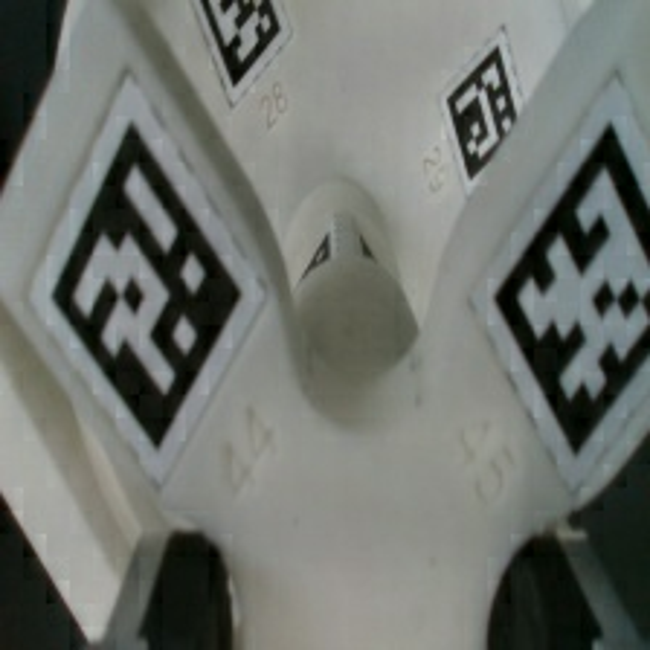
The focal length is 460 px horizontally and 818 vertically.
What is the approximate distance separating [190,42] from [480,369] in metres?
0.129

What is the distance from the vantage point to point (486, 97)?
0.538 ft

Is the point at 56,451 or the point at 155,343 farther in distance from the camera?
the point at 56,451

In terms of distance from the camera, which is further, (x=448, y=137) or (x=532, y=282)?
(x=448, y=137)

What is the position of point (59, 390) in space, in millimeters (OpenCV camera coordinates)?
(-102, 15, 174)

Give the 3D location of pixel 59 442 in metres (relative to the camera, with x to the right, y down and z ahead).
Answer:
(-0.099, 0.025, 0.168)

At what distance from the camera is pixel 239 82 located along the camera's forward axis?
161 millimetres

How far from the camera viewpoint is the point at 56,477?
16.5 centimetres

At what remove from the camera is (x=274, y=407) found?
0.217 ft

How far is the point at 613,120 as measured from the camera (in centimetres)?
5.7

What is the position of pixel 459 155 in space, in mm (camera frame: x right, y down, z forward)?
(48, -34, 168)

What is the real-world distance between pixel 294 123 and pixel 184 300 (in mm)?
109

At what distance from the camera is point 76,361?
0.206ft

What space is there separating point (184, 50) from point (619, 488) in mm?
208

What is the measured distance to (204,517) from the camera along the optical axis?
7.0 cm

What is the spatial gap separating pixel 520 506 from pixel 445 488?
0.038ft

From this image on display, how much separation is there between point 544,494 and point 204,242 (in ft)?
0.176

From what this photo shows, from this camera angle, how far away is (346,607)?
0.074 meters

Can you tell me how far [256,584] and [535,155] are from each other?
2.11 inches

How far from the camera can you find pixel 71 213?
59 mm

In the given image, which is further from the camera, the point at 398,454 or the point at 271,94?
the point at 271,94
